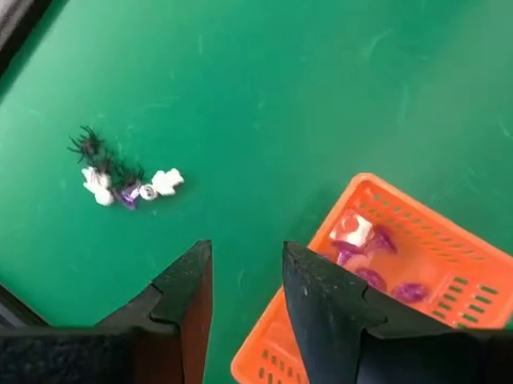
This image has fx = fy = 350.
Q: If the black plastic spider located at (89, 144) were slid right in the camera's view with the gripper held still, would the two get closer?
A: yes
Q: In a list sorted by decreasing x-coordinate, would an object exactly at the image centre come after or before the black plastic spider located at (89, 144)?
A: before
